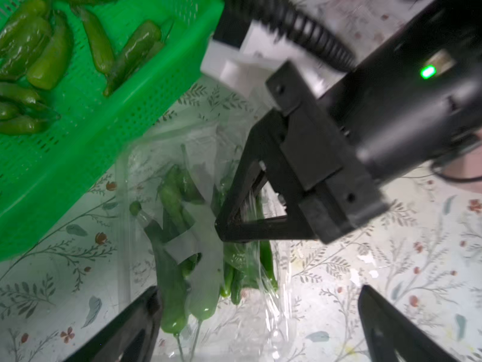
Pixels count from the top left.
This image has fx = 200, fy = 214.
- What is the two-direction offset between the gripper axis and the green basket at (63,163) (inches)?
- left 5.2 inches, up 1.4 inches
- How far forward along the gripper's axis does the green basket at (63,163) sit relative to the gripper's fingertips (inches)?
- about 2.5 inches
